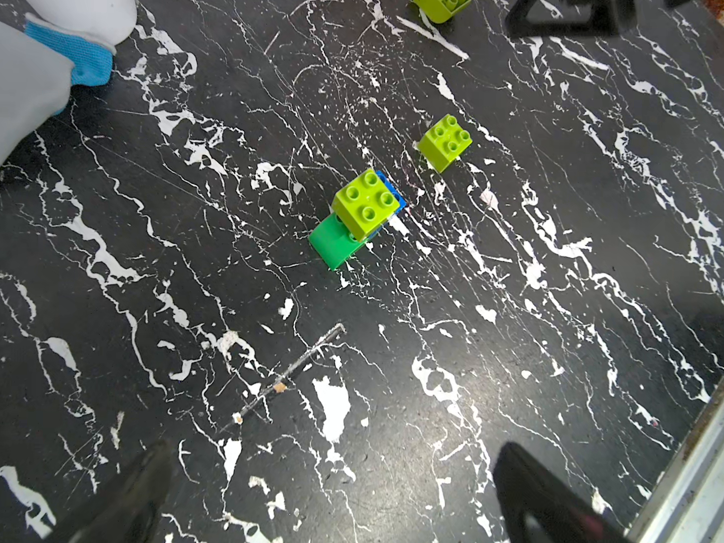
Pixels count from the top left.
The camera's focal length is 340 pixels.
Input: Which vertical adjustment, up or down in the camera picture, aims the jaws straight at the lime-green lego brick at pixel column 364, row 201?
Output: up
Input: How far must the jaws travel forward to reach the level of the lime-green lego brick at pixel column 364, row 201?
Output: 15.0 centimetres
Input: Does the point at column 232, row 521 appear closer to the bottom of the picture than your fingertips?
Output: yes
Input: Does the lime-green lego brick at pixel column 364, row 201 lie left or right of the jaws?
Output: right
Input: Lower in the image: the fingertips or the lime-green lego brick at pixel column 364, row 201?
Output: the fingertips
